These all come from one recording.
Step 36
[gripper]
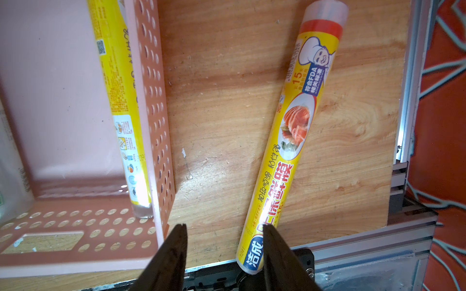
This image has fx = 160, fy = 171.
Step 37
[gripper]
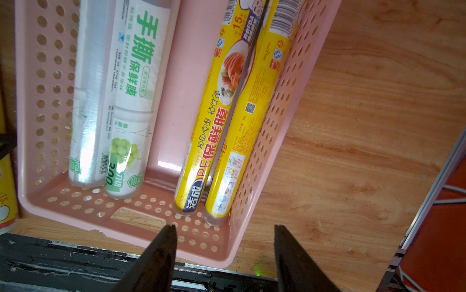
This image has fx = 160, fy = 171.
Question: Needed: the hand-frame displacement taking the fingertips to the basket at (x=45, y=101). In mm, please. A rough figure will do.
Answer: 199 mm to the left, 47 mm up, 111 mm forward

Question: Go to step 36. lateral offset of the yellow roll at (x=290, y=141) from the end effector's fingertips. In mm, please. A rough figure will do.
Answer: 65 mm to the right

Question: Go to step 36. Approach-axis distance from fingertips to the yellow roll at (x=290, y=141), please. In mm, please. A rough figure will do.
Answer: 98 mm

